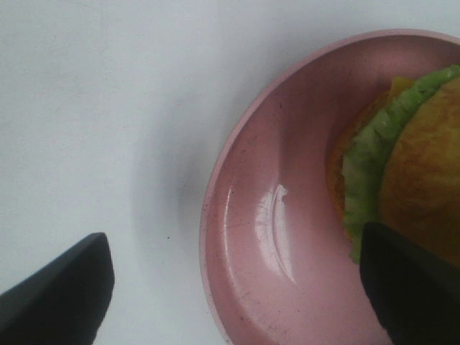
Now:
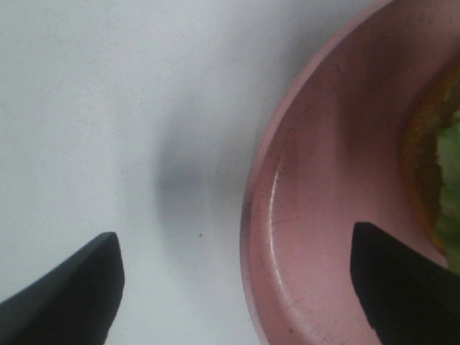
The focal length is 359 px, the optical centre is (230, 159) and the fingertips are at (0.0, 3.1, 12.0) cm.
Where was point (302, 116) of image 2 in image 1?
[253, 141]
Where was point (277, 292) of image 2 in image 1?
[230, 285]
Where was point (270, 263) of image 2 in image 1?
[225, 260]
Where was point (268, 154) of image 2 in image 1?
[224, 169]
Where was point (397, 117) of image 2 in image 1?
[324, 144]
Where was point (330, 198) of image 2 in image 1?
[274, 206]
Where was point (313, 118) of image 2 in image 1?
[260, 142]
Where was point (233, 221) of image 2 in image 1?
[195, 226]
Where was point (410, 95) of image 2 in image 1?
[335, 127]
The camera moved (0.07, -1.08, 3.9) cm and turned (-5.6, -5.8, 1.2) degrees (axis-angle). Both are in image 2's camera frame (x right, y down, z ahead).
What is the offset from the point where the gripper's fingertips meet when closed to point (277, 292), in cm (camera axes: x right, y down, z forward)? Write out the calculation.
Match in image 1: (230, 285)
Lens distortion: small
Corrected for the turn = (230, 285) rotated by (5.6, 5.8, -1.2) degrees = (268, 247)
Disparity in y = 247 − 292 = -45 px
Pixels from centre = 247 − 159 = 88 px
Depth = (focal length × move down − pixels from centre × move ahead) / disparity = (359 × (-1.08) − 88 × 3.9) / (-45) = (-387.72 − 343.2) / (-45) = -730.92 / (-45) = 16.2 cm
Right of the camera = (x − centre x) × depth / focal length = (277 − 230) × 16.2 / 359 = 2.1 cm
Down from the camera = (y − centre y) × depth / focal length = (292 − 159) × 16.2 / 359 = 6.0 cm
Offset = (right, down, depth) − fingertips = (2.1, 6.0, 16.2) − (0.0, 3.1, 12.0) = (2.1, 2.9, 4.2) cm
Would closing now pinch that exact spot? no
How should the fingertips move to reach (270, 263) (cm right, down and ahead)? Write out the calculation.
Match in image 1: (225, 260)
Lens distortion: small
Corrected for the turn = (225, 260) rotated by (5.6, 5.8, -1.2) degrees = (263, 223)
Disparity in y = 223 − 263 = -40 px
Pixels from centre = 223 − 159 = 64 px
Depth = (focal length × move down − pixels from centre × move ahead) / disparity = (359 × (-1.08) − 64 × 3.9) / (-40) = (-387.72 − 249.6) / (-40) = -637.32 / (-40) = 15.9 cm
Right of the camera = (x − centre x) × depth / focal length = (270 − 230) × 15.9 / 359 = 1.8 cm
Down from the camera = (y − centre y) × depth / focal length = (263 − 159) × 15.9 / 359 = 4.6 cm
Offset = (right, down, depth) − fingertips = (1.8, 4.6, 15.9) − (0.0, 3.1, 12.0) = (1.8, 1.5, 3.9) cm
Would closing now pinch that exact spot? no
